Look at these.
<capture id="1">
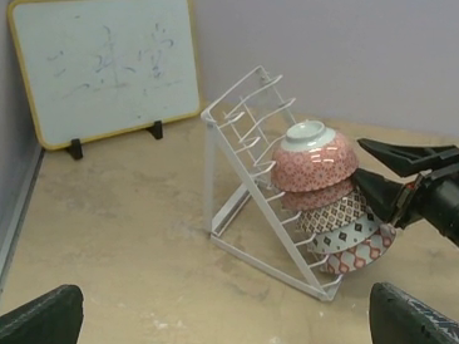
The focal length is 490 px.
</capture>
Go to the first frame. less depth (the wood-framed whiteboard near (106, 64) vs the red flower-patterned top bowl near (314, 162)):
the red flower-patterned top bowl
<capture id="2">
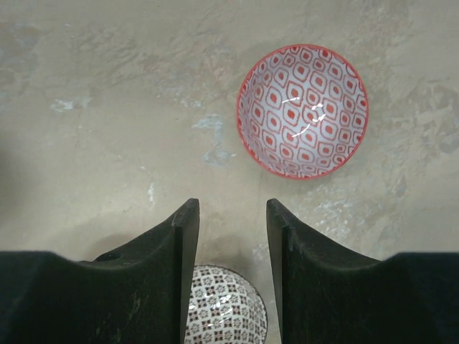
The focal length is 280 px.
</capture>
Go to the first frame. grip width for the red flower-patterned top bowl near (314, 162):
10.0 cm
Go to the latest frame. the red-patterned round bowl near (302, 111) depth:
29.4 cm
